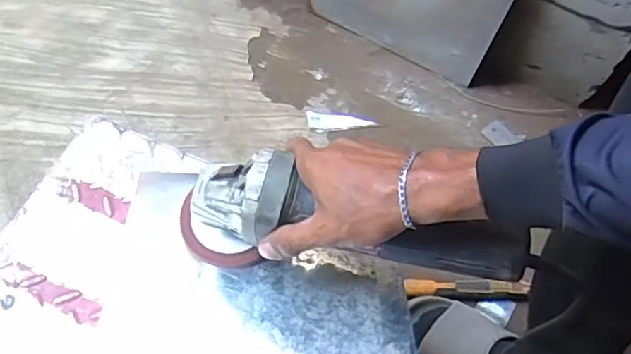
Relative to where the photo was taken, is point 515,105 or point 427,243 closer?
point 427,243

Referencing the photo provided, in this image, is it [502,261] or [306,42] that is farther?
[306,42]

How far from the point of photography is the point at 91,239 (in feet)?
1.73

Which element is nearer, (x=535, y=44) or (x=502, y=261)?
(x=502, y=261)

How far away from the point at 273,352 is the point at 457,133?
66.3cm

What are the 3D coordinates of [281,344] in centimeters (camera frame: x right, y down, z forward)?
(-2.7, 13.5, 43.3)

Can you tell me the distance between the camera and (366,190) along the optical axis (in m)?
0.38

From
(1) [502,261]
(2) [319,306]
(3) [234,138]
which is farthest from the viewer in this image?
(3) [234,138]

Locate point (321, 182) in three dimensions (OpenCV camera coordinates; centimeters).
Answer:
(0.4, 0.4, 38.9)

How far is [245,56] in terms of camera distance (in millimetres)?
1044

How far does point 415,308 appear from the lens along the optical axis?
787 mm

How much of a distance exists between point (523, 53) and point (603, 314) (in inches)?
24.05

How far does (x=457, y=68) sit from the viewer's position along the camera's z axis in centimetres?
102.3

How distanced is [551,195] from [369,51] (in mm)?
773

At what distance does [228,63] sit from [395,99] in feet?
1.06

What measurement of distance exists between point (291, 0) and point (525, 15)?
0.46 m

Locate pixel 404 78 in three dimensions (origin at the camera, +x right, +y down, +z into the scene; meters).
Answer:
(0.171, -0.188, 1.031)

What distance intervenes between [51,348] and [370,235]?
30.9 centimetres

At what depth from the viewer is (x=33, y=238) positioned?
1.714ft

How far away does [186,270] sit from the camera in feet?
1.62

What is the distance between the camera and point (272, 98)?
39.56 inches

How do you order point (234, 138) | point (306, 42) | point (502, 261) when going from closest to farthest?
1. point (502, 261)
2. point (234, 138)
3. point (306, 42)

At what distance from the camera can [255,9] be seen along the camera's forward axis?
3.607ft
